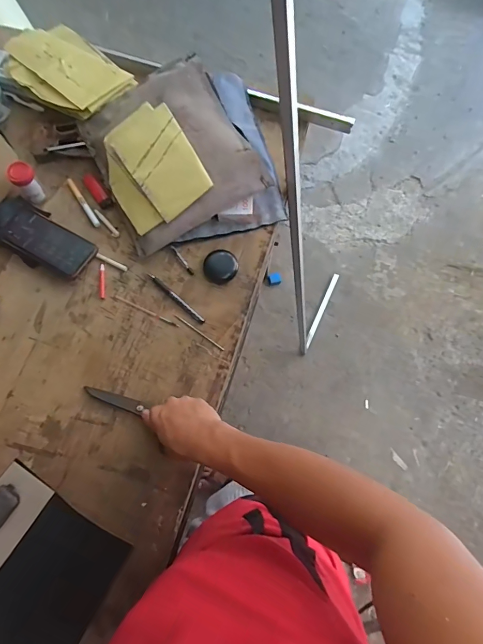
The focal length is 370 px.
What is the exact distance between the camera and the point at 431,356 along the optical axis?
5.044 ft

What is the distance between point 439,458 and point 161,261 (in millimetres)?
1318

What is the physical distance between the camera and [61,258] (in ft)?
2.239

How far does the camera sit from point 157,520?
0.553 m

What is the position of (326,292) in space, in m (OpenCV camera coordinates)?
(0.366, -0.126, 1.632)

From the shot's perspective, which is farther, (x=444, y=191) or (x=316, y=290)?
(x=444, y=191)

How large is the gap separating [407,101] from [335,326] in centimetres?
132.9

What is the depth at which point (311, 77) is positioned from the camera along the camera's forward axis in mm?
1932

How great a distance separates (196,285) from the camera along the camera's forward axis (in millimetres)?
668

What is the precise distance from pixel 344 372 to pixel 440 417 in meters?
0.403

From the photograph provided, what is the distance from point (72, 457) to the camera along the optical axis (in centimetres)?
58.2

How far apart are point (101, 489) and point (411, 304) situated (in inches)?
57.45

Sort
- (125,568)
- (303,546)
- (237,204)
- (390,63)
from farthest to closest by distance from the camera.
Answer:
(390,63), (237,204), (125,568), (303,546)

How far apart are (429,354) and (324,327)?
436 millimetres

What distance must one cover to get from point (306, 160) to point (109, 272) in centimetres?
140.5

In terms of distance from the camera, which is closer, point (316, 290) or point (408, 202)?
point (316, 290)

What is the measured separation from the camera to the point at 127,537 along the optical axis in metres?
0.547

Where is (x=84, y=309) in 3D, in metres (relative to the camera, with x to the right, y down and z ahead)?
(-0.281, -0.022, 0.662)

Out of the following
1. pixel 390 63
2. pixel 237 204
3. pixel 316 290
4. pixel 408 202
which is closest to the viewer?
pixel 237 204

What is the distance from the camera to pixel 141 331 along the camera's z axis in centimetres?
64.8

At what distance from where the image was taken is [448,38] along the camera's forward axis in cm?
215.5

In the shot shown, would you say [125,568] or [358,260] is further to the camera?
[358,260]

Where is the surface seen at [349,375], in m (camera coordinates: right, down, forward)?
(0.437, 0.219, 1.518)
